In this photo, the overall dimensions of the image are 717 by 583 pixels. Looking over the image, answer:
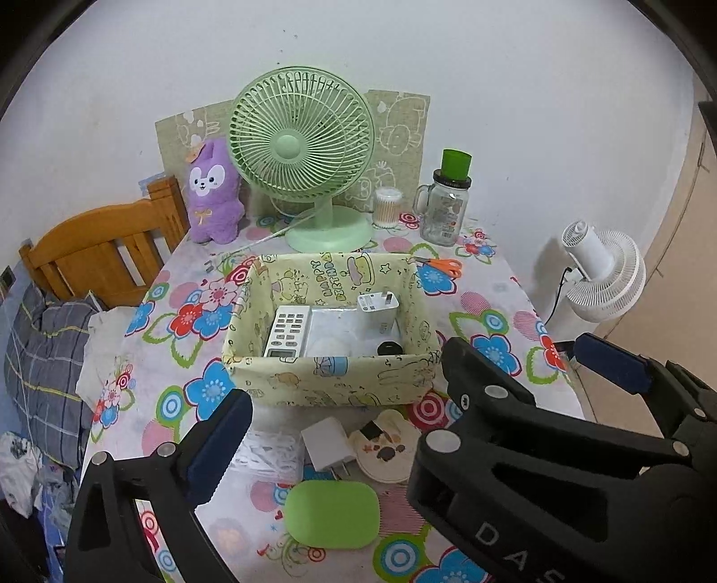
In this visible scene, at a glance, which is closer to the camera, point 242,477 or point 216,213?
point 242,477

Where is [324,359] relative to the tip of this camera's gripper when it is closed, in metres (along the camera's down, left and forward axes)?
(0.004, 0.031, 0.098)

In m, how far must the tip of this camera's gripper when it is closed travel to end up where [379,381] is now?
0.125

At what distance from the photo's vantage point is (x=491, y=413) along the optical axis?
6.2 centimetres

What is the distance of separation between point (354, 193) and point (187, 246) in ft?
1.320

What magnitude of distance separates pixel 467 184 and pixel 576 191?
0.476 metres

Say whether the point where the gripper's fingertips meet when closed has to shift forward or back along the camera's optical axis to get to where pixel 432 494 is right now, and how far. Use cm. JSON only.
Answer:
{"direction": "back", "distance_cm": 7.6}

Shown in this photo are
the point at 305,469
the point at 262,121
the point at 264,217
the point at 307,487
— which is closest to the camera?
the point at 307,487

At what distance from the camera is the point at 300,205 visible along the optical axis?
0.602 m

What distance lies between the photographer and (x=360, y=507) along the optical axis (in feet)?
0.728

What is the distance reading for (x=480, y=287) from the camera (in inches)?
17.90

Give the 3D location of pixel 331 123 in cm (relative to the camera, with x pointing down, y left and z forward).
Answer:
(-23.8, 3.8, 28.3)

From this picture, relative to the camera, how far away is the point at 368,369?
0.766 feet

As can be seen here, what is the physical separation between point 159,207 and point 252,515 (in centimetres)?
66.3

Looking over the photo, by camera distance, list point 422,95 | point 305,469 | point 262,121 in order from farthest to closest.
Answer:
1. point 422,95
2. point 262,121
3. point 305,469

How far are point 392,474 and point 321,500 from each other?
7.7 cm

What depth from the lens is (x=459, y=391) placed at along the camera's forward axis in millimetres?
88

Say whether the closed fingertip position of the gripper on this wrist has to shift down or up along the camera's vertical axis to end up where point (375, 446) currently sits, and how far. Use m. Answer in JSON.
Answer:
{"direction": "down", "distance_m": 0.104}

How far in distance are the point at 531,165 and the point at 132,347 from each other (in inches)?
36.99

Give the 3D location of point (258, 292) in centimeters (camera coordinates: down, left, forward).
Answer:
(-2.6, 12.6, 32.0)

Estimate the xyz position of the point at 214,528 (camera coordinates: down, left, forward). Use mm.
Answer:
(226, 154, 191)

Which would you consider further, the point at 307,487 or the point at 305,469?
the point at 305,469

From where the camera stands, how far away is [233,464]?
24.1cm

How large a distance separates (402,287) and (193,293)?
0.356 metres

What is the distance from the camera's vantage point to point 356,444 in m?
0.267

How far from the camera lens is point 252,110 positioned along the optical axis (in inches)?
10.55
